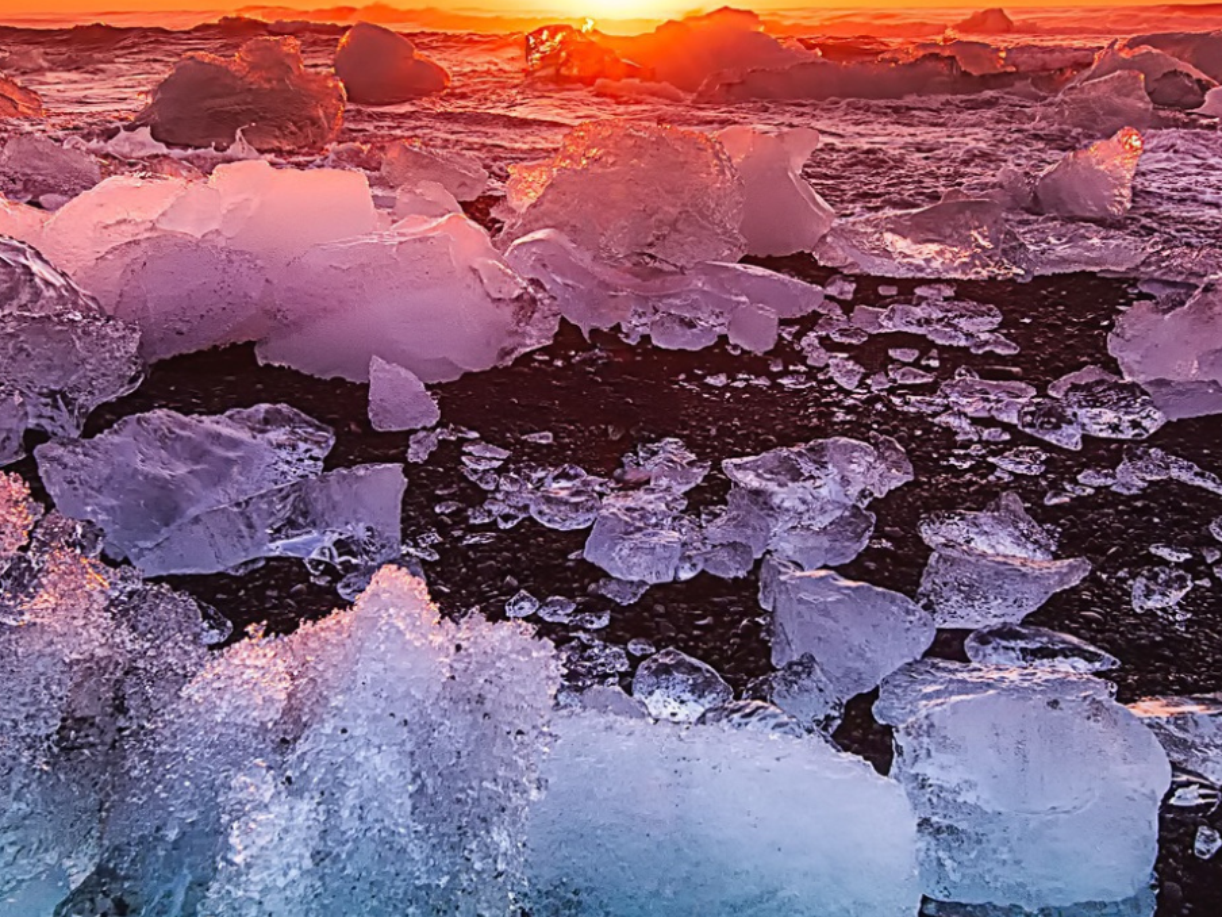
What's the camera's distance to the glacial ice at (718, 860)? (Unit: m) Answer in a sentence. The distance between the camera and the glacial ice at (718, 860) comes out to 1.42 m.
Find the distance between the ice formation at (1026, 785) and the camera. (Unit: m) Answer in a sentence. The distance between the lens and the ice formation at (1026, 785) is 1.49 m.
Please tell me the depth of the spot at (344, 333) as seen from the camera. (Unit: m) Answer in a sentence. The distance between the lens and the spot at (344, 333) is 2.69 m.
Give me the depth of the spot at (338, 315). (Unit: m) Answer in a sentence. The spot at (338, 315) has a depth from the camera of 2.71 m.
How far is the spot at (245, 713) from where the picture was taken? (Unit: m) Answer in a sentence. Relative to the camera, the spot at (245, 713) sits at a depth of 1.53 m.
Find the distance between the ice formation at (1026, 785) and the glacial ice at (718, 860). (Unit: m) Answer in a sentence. The actual distance between the ice formation at (1026, 785) and the glacial ice at (718, 860) is close to 0.33 m.
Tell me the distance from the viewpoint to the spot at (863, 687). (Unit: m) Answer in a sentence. The distance between the lens and the spot at (863, 687) is 1.72 m.
